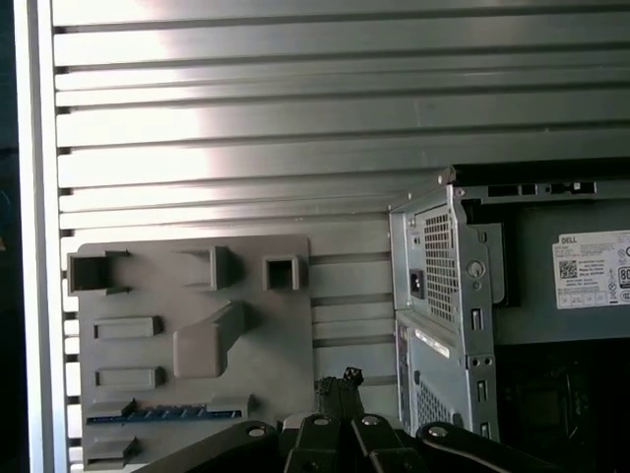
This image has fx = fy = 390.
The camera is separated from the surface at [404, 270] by thirty-six centimetres.
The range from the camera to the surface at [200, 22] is thirty-eight centimetres.
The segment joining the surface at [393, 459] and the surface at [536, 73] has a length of forty-two centimetres.
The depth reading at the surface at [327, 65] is thirty-eight centimetres.
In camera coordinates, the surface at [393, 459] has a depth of nine centimetres.
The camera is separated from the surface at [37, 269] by thirty-seven centimetres.
